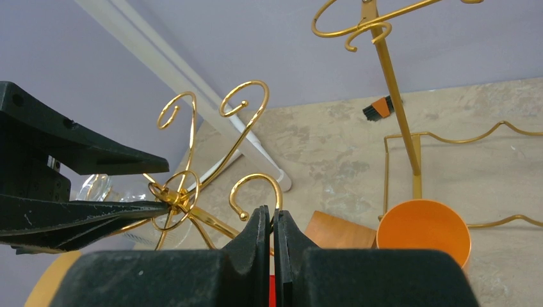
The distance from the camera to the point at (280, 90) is 72 cm.
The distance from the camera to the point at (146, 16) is 66 cm.
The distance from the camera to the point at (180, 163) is 87 cm.
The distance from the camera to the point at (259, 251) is 8 cm.
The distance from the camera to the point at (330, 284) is 3 cm.
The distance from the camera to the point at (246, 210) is 62 cm.
